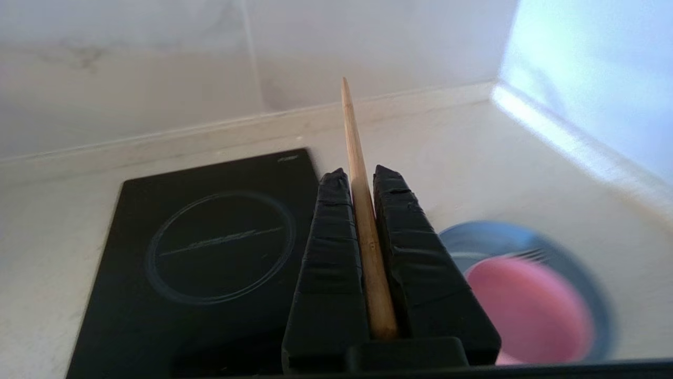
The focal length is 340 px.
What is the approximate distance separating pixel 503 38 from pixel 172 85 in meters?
0.65

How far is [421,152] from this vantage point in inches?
24.08

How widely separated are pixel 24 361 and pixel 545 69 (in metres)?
0.84

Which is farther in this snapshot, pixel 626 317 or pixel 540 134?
pixel 540 134

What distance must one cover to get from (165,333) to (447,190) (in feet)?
1.38

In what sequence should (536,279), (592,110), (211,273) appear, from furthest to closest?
(592,110) → (211,273) → (536,279)

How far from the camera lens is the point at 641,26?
0.44 meters

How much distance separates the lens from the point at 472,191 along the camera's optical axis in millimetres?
521

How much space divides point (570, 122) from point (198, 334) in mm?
645

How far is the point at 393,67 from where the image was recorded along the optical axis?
0.68m

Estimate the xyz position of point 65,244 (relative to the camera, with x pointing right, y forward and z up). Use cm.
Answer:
(-37.4, 47.5, -7.0)

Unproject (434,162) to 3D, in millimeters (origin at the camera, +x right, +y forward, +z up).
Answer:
(169, 585, 53)

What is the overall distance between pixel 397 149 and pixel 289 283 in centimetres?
32.9

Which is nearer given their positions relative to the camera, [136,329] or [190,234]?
[136,329]

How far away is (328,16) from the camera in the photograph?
0.58 meters

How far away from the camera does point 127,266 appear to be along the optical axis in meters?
0.44

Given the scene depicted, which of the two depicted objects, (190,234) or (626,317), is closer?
(626,317)

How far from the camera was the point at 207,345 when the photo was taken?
35.7 centimetres

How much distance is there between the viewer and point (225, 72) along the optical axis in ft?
1.91

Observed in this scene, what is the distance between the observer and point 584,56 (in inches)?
20.85

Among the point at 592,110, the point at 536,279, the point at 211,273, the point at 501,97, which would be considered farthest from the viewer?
the point at 501,97

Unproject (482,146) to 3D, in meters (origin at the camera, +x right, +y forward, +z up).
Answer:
(0.266, 0.616, 0.086)

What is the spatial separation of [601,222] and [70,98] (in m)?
0.81
